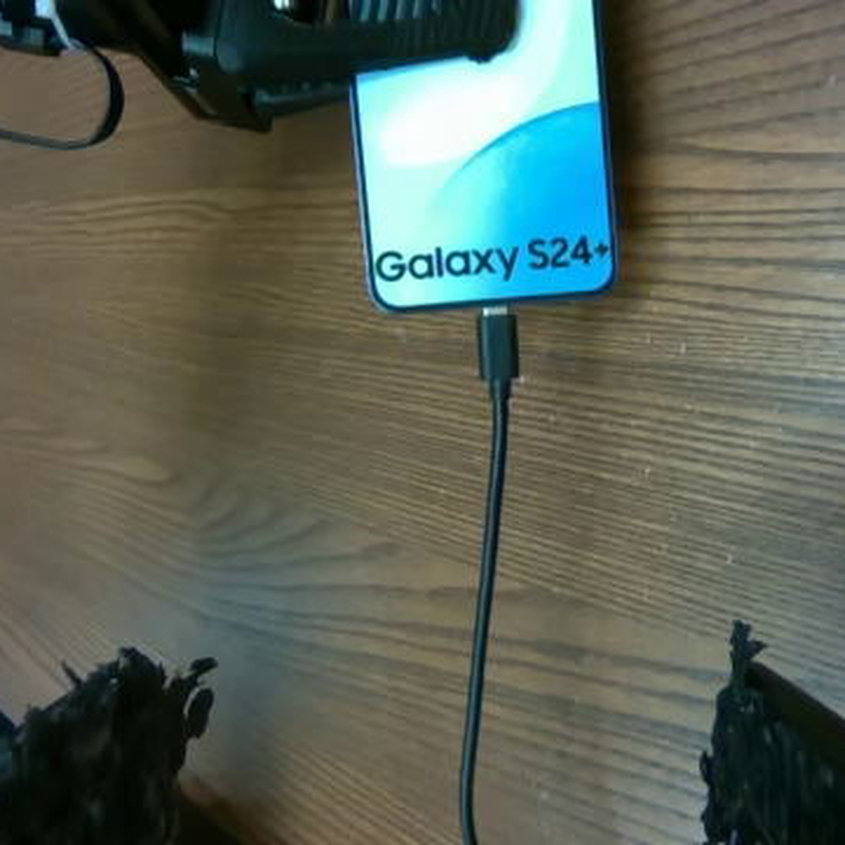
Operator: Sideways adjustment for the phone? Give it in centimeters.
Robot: About 0.6 cm right, I think.
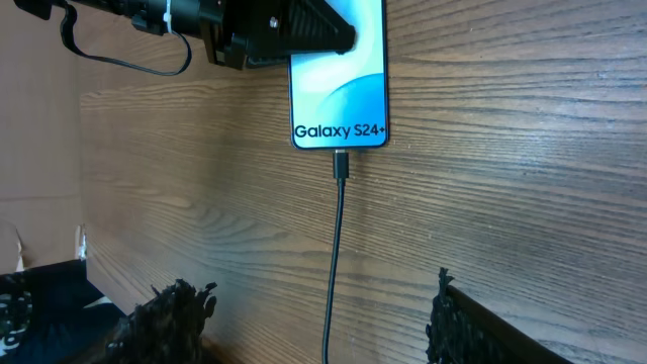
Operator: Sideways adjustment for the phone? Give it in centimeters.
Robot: About 1.2 cm right, I think.
